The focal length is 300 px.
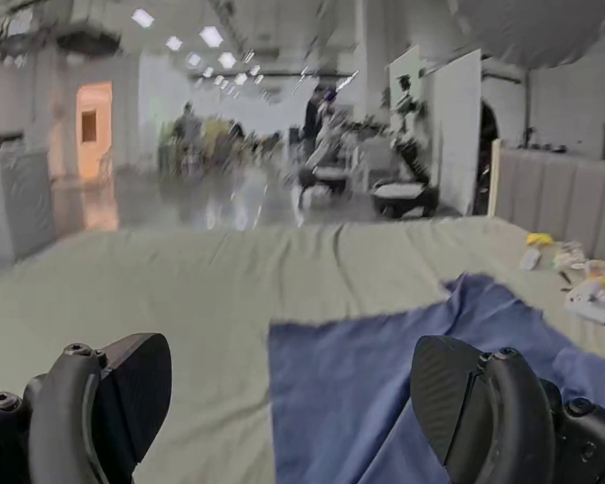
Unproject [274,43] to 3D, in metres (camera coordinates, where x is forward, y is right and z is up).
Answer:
(6.690, -0.692, 5.096)

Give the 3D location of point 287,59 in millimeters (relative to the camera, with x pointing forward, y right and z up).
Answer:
(6936, -376, 4725)

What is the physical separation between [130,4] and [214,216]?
20.792 ft

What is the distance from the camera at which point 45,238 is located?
2.044 meters

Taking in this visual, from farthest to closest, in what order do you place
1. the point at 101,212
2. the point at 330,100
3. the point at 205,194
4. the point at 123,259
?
1. the point at 205,194
2. the point at 330,100
3. the point at 101,212
4. the point at 123,259

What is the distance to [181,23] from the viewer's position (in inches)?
223.35

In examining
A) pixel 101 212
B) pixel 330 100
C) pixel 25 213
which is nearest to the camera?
pixel 25 213

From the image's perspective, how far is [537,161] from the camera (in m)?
0.996

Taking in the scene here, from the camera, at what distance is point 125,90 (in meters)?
5.657

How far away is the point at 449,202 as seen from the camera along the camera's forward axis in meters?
3.373

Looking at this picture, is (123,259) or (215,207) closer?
(123,259)

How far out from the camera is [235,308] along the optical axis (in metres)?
0.655

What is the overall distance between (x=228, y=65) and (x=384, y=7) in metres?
4.030

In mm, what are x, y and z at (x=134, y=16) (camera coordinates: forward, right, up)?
(5160, -4060, 5282)

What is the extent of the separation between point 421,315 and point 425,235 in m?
0.586

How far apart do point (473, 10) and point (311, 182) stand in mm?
3286

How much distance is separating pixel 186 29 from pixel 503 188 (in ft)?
25.309

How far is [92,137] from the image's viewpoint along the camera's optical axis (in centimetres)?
578.2

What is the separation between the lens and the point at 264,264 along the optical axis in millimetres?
887

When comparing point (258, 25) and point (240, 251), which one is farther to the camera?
point (258, 25)

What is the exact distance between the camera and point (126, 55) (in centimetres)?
539.2

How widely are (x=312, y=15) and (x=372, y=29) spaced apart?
2184 millimetres

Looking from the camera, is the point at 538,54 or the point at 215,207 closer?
the point at 538,54
